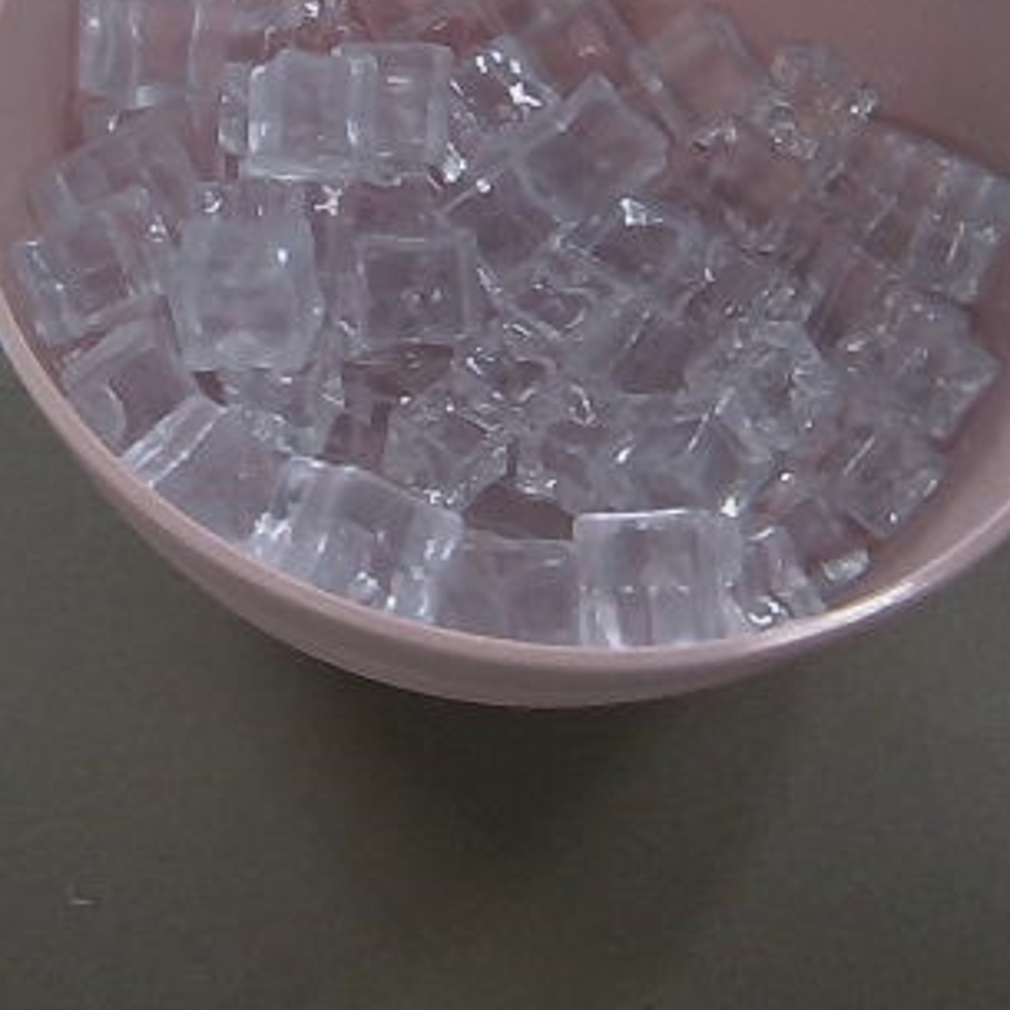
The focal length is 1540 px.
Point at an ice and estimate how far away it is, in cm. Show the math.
Pixel: (243, 279)
Edge pixels: (167, 293), (319, 293)
Apparent size = 319 - 167 = 152 px
Actual size ≈ 2.9 cm
Depth = focal length · actual size / apparent size = 1540 · 2.9 / 152 = 29.4 cm
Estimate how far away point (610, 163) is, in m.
0.316
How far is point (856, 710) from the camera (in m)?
0.311
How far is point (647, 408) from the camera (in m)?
0.288
